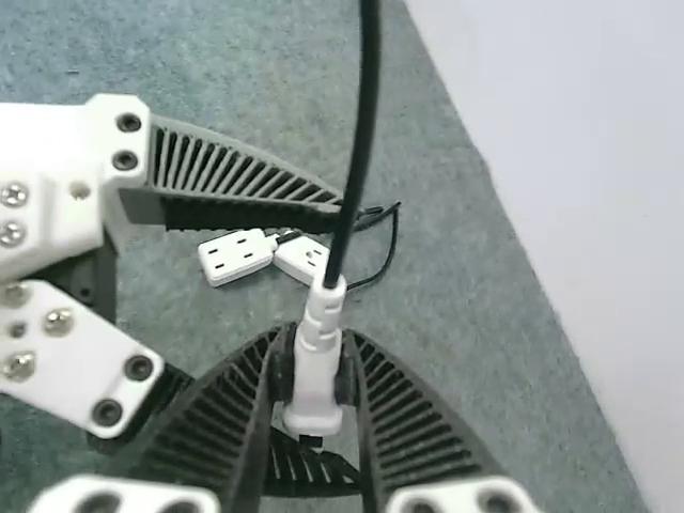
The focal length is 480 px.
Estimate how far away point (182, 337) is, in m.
0.32
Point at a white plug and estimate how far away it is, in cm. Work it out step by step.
Position in the image: (229, 257)
Endpoints: (202, 267), (276, 242)
Size in the image = √((276 − 202)² + (267 − 242)²) = 78 px
Real size ≈ 5.6 cm
Distance from the camera = focal length × real size / size in the image = 480 × 5.6 / 78 = 34.5 cm
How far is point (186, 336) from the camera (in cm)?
32.6
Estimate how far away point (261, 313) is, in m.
0.35
